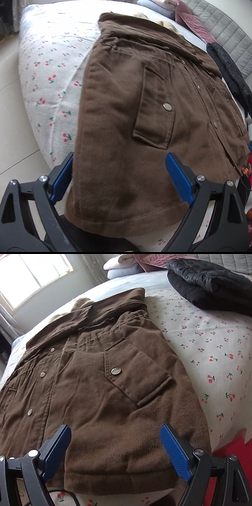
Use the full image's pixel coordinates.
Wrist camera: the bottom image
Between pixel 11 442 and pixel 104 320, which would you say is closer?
pixel 11 442

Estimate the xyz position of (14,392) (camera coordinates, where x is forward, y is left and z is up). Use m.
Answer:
(0.304, 0.350, -0.033)

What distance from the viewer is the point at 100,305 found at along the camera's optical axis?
0.46 meters

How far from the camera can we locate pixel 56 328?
0.46 metres

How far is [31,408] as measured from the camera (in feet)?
0.75

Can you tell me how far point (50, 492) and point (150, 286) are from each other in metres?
0.83

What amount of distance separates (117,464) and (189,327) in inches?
11.19

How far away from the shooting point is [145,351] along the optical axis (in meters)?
0.21

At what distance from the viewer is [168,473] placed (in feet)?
0.32

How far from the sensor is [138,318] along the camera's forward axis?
280mm

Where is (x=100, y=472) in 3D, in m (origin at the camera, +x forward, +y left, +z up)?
(0.108, 0.024, -0.092)

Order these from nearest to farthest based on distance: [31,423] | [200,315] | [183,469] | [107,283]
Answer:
[183,469]
[31,423]
[200,315]
[107,283]

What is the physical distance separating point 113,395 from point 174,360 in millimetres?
101

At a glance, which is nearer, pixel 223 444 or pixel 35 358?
pixel 223 444

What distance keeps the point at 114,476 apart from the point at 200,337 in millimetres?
266

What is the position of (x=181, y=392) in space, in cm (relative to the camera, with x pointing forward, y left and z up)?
(14.3, -6.5, -1.4)

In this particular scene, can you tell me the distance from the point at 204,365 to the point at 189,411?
0.322 ft

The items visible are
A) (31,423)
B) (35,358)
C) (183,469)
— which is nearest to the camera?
(183,469)

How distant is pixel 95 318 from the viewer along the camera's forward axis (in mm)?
389

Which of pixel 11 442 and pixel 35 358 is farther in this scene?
pixel 35 358

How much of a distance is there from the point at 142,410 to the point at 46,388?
213mm

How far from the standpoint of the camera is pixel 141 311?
1.014 feet

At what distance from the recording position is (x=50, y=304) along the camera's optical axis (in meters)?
1.84
